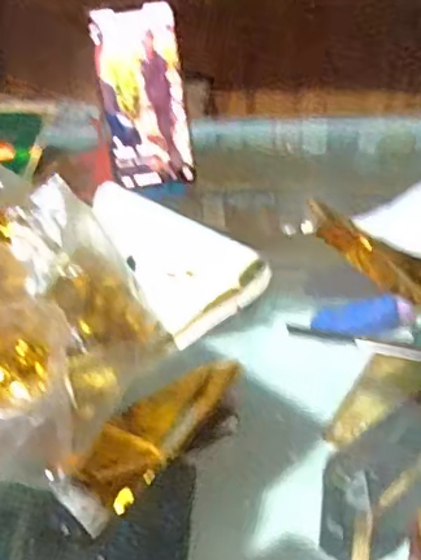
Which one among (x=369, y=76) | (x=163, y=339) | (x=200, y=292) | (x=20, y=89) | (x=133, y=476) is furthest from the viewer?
(x=20, y=89)

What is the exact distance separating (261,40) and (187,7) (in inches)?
7.10

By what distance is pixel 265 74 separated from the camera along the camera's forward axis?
1.733 metres

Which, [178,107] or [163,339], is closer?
[163,339]

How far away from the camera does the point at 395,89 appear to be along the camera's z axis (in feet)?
5.277

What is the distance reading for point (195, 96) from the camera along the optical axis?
5.837ft

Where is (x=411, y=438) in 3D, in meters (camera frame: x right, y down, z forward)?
(0.159, 0.125, 0.574)

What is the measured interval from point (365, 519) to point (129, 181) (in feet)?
1.121

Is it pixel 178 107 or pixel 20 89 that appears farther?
pixel 20 89

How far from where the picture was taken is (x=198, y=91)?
1775 mm

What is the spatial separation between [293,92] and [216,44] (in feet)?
0.680

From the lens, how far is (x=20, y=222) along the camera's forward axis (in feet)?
1.313

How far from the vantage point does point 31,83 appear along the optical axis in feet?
6.212

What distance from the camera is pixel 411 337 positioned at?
2.715 ft

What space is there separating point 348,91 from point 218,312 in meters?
1.289

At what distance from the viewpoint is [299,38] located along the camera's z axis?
1.656 metres

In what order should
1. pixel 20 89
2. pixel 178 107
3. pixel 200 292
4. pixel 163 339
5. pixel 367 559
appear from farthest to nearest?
pixel 20 89
pixel 178 107
pixel 367 559
pixel 200 292
pixel 163 339

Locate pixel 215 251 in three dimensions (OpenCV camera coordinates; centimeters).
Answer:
(0.3, -2.1, 53.9)

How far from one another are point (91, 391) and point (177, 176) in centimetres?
32.0

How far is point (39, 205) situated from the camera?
405 mm

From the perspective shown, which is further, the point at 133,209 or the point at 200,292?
the point at 133,209

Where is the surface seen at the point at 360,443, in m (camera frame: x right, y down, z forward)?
(0.120, 0.132, 0.582)

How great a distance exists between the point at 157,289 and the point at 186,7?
1.305 metres
